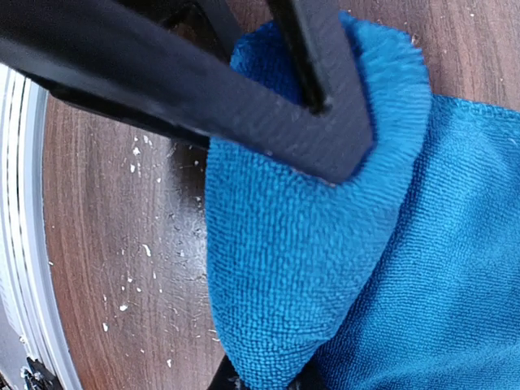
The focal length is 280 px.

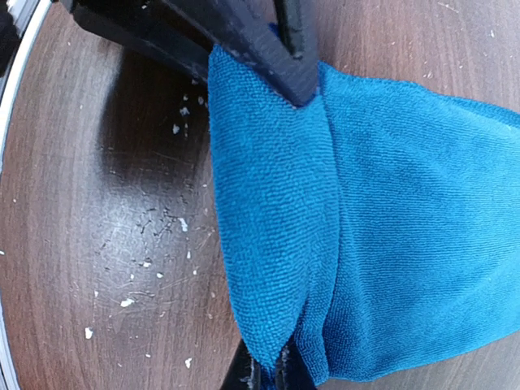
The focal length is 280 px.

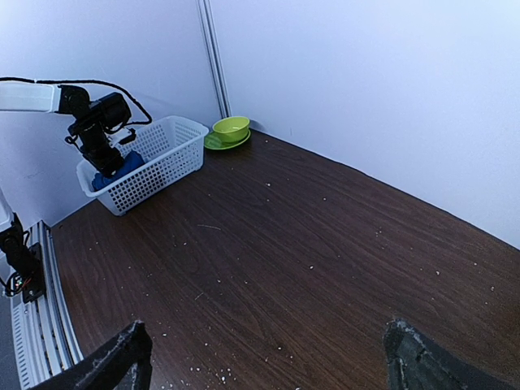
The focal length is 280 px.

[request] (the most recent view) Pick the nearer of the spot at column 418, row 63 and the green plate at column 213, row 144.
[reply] the spot at column 418, row 63
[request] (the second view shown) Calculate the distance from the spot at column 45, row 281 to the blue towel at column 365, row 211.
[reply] 158 mm
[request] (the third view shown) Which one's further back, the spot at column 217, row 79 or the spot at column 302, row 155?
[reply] the spot at column 217, row 79
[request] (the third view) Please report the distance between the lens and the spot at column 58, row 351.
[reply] 346 mm
